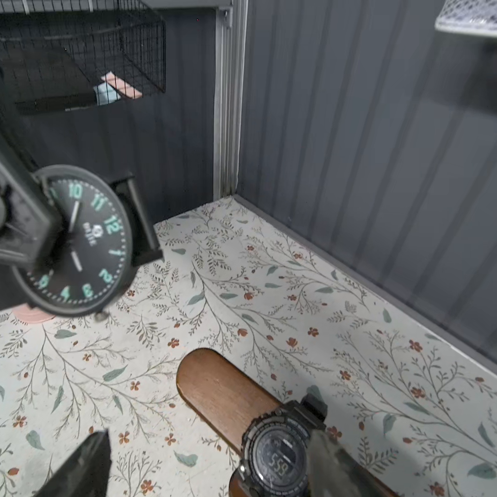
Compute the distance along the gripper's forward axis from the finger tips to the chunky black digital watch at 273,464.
0.067 m.

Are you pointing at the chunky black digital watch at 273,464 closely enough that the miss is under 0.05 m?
No.

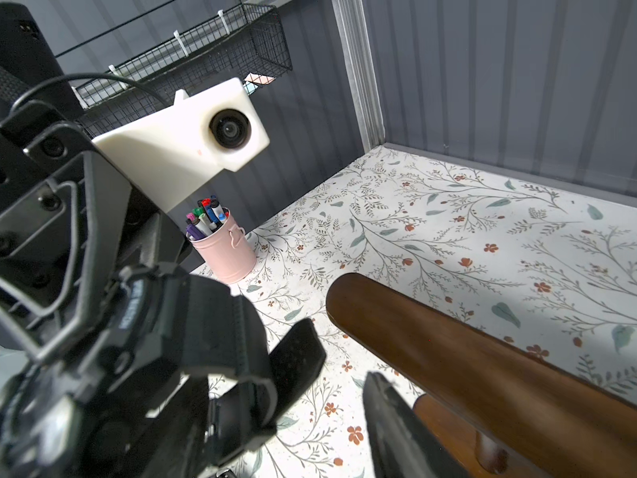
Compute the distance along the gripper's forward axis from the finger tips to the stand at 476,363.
0.043 m.

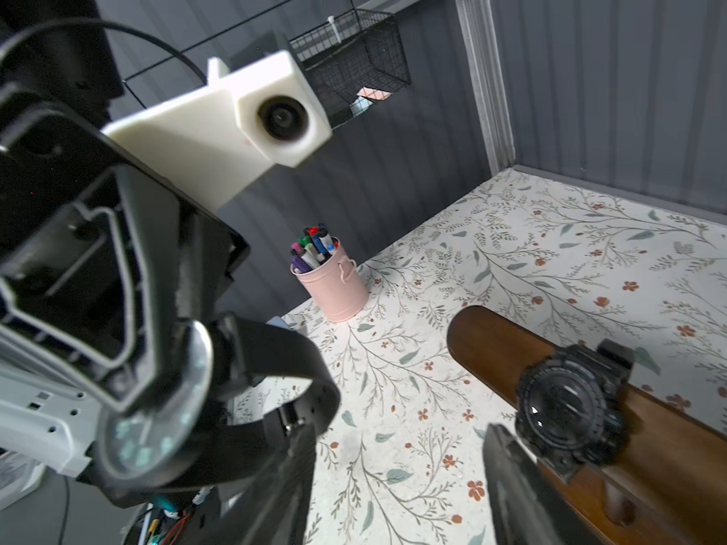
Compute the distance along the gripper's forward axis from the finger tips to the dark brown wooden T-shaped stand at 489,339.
0.118 m.

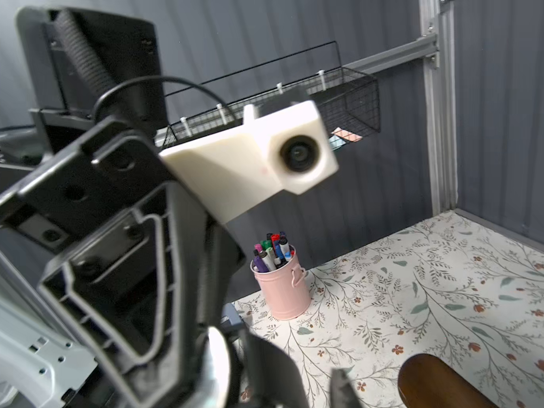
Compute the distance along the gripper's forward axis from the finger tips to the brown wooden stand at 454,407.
0.058 m.

